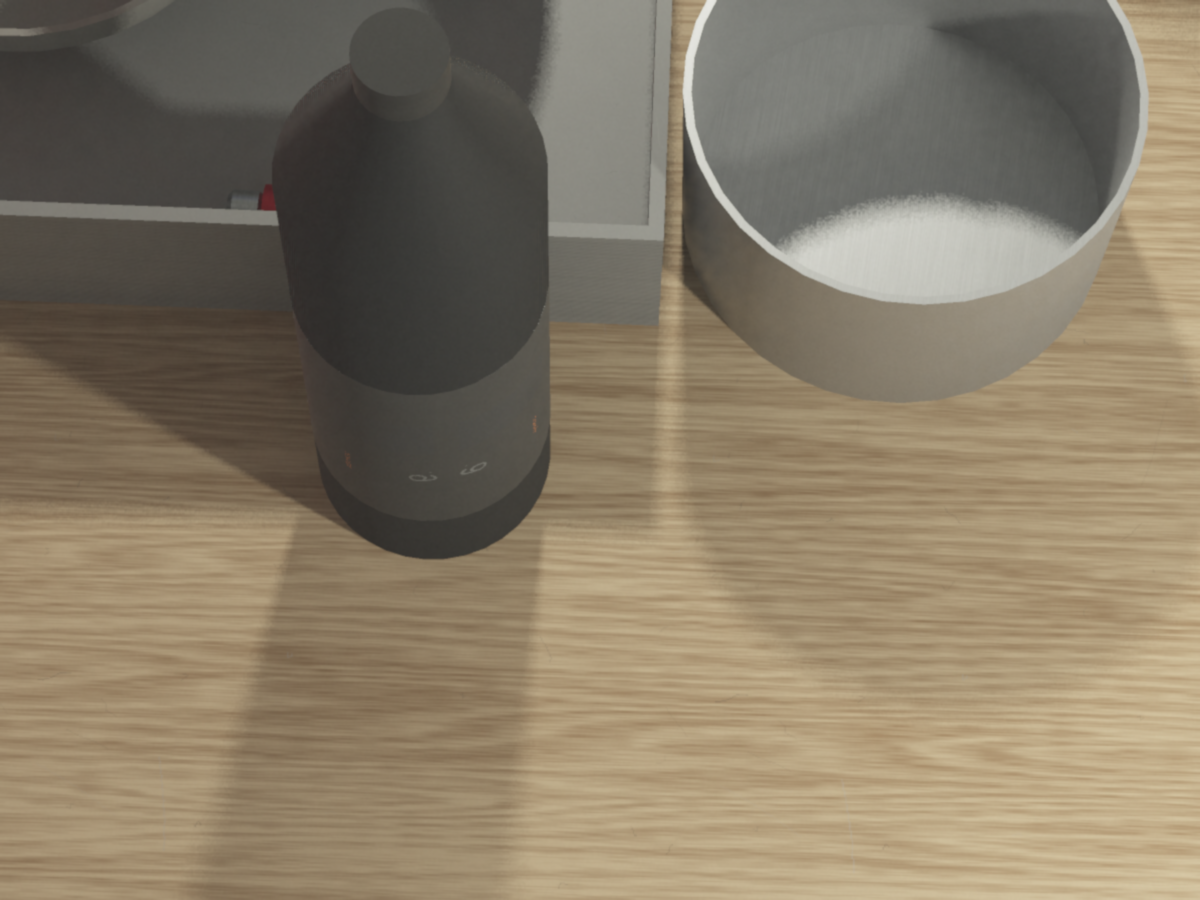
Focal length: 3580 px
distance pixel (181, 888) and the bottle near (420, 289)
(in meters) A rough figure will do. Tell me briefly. Pixel (181, 888) and the bottle near (420, 289) are 0.3 m apart.
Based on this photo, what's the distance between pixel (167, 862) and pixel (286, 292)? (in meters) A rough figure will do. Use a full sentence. The direct distance between pixel (167, 862) and pixel (286, 292) works out to 0.2 m.
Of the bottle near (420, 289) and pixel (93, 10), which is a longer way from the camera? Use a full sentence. Seen from the camera, of the bottle near (420, 289) and pixel (93, 10) the further one is pixel (93, 10).
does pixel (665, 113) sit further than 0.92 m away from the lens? yep
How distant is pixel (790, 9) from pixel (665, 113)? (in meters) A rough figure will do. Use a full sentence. The actual distance between pixel (665, 113) and pixel (790, 9) is close to 0.1 m.
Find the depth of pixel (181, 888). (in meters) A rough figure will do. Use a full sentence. Relative to the camera, pixel (181, 888) sits at a depth of 1.3 m.
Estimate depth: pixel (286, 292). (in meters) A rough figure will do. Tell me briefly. Along the camera's viewing axis, pixel (286, 292) is 1.4 m out.
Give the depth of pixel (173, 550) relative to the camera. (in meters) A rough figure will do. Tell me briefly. Pixel (173, 550) has a depth from the camera of 1.3 m.
